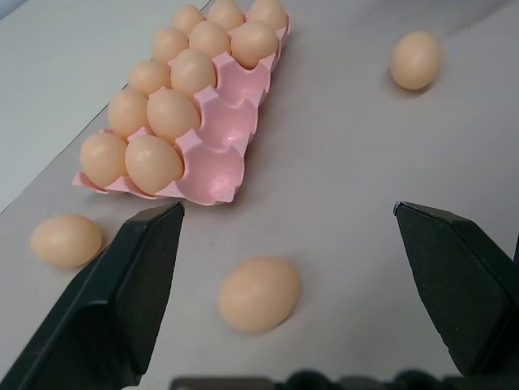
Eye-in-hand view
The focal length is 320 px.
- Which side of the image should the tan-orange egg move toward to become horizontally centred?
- Right.
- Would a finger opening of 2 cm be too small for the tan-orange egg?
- Yes.
